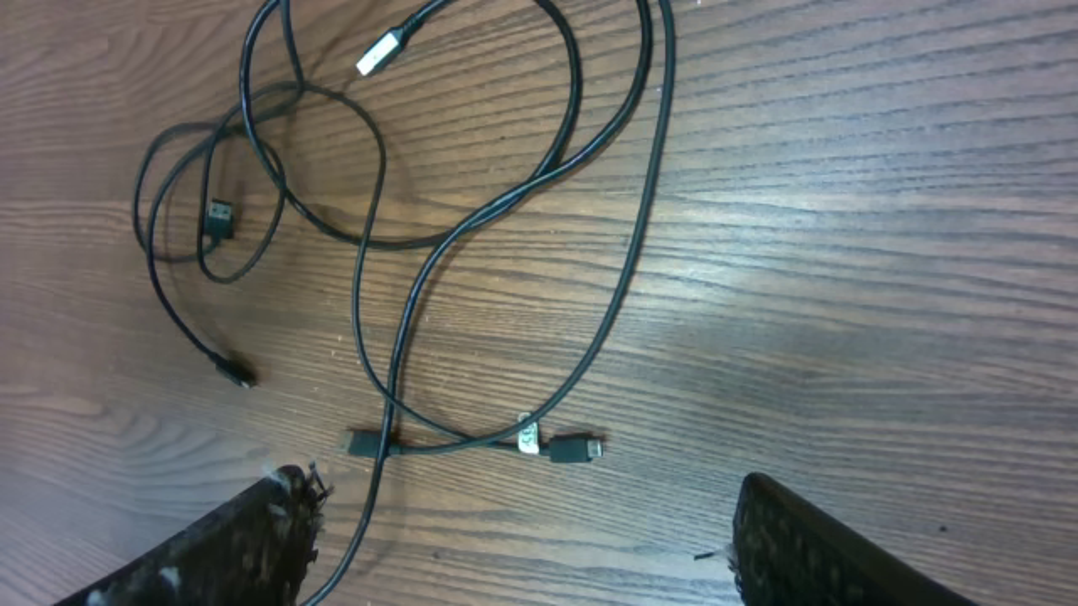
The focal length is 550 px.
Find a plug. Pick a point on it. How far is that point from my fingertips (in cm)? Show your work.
Where the fingertips would meet: at (532, 501), depth: about 9.5 cm
Plug: at (570, 448), depth: about 26.4 cm
Ahead = object depth - fingertip depth = 26.4 - 9.5 = 16.9 cm
Right of the fingertips: about 1.8 cm
Down from the fingertips: about 3.7 cm
Straight-line distance = sqrt(ahead^2 + right^2 + down^2) = sqrt(16.9^2 + 1.8^2 + 3.7^2) = 17.4 cm
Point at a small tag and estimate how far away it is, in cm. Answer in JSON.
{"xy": [529, 435], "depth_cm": 27.8}
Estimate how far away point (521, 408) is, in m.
0.281
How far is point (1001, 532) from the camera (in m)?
0.201
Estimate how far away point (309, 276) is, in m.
0.335
